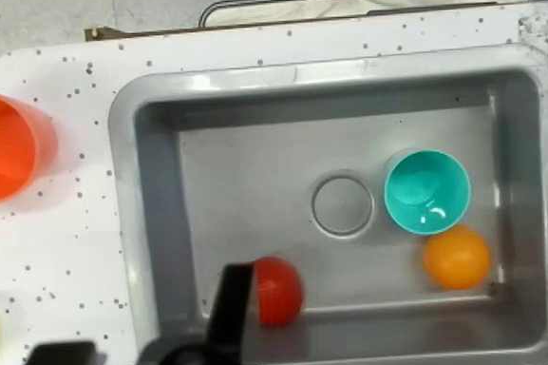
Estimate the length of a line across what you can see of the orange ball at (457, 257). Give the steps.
Real size ≈ 4.1 cm
Edges: (423, 257), (491, 257)
Size in pixels = 491 − 423 = 68 px
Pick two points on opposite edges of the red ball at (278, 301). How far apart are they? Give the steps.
Real size ≈ 4.4 cm
Edges: (275, 258), (281, 327)
Size in pixels = √((281 − 275)² + (327 − 258)²) = 69 px
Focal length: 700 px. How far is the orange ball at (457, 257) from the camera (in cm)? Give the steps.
Distance = focal length × real size ÷ size in pixels = 700 × 4.1 ÷ 68 = 42.2 cm
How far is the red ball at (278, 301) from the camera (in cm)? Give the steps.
Distance = focal length × real size ÷ size in pixels = 700 × 4.4 ÷ 69 = 44.6 cm
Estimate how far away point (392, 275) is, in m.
0.458
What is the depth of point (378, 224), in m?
0.456
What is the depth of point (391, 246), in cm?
45.7
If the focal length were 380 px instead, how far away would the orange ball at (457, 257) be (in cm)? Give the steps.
Distance = focal length × real size ÷ size in pixels = 380 × 4.1 ÷ 68 = 22.9 cm
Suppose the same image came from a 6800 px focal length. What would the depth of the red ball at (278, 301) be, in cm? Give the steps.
Distance = focal length × real size ÷ size in pixels = 6800 × 4.4 ÷ 69 = 433.6 cm
